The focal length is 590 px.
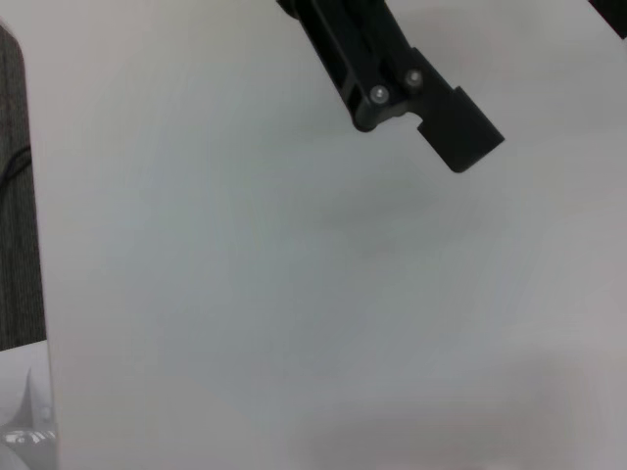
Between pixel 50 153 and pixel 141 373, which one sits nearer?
pixel 141 373

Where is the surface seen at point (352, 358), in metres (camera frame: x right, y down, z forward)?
(0.012, 0.045, 0.217)

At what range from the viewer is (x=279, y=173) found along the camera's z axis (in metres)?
0.243

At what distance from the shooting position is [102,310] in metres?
0.227

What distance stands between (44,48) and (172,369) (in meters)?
0.158

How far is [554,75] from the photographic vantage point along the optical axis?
0.254 metres

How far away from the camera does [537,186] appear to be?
23.7 centimetres

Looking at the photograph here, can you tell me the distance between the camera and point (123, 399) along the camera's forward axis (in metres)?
0.216

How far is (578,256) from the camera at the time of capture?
22.7 cm

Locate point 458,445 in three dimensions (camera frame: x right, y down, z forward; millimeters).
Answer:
(48, 72, 207)

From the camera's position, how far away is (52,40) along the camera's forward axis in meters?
0.270

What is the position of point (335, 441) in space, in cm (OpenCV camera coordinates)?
(0.5, 7.2, 20.8)

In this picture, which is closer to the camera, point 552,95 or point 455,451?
point 455,451

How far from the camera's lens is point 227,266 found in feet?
0.757

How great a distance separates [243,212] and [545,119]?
0.130 meters

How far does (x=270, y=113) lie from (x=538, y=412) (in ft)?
0.513

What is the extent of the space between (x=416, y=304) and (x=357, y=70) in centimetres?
11.2

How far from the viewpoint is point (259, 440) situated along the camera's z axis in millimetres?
210

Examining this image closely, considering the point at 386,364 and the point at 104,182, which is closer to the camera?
the point at 386,364

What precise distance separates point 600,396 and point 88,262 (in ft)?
0.642
